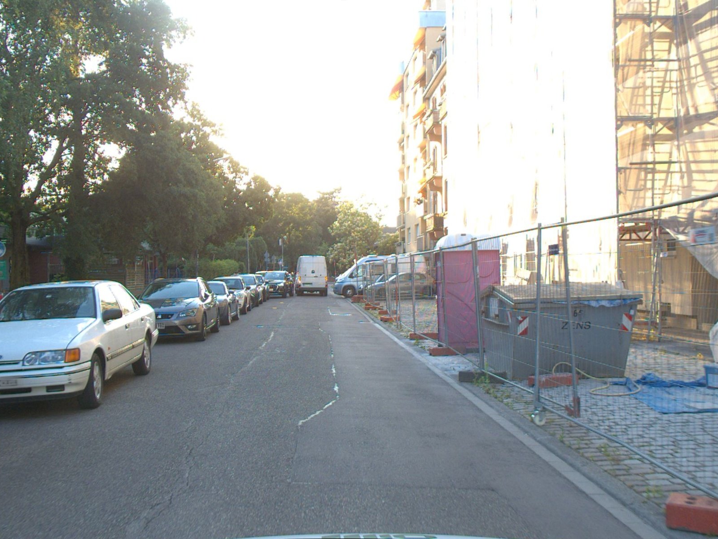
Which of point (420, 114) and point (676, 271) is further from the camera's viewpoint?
point (420, 114)

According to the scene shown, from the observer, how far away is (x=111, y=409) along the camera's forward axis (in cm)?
819

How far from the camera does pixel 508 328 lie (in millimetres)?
10887

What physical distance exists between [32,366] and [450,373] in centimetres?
638

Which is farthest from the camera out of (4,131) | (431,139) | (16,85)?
(431,139)

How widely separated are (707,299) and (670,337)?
2919 mm

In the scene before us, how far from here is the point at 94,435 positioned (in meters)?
6.90

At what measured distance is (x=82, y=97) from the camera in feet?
79.8

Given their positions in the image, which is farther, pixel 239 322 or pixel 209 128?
pixel 209 128

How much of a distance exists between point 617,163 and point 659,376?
877 cm

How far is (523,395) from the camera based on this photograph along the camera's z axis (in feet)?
30.4

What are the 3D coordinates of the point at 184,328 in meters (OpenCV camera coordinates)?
(-3.91, 1.25, 16.11)

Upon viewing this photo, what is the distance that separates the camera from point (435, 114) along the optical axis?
48.7m

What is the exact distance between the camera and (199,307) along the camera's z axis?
1661cm

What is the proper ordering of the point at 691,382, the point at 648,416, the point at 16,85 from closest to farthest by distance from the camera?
the point at 648,416, the point at 691,382, the point at 16,85

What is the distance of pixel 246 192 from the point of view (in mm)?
53287

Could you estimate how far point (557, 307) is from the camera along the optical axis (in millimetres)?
10157

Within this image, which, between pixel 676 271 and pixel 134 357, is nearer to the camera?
pixel 134 357

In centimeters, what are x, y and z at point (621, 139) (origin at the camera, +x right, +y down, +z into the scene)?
(540, -256, 1503)

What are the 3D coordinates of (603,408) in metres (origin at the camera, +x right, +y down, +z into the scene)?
(2.74, 1.49, 8.23)

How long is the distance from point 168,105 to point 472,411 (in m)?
25.6

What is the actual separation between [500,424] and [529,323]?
289cm

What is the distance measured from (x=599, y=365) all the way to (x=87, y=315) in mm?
7108
